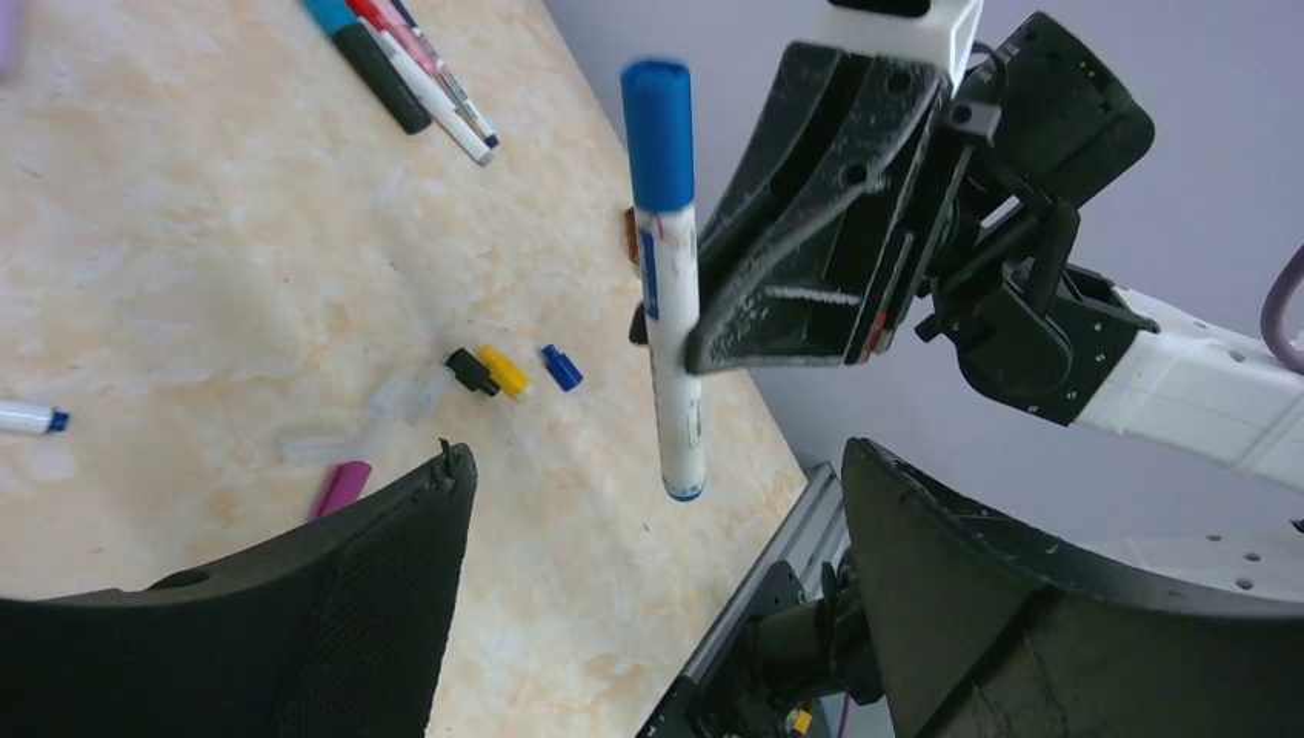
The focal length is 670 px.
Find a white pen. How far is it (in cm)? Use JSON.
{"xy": [654, 80], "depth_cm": 14.1}
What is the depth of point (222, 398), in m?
0.28
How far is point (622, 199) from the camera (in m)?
0.66
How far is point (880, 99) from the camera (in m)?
0.21
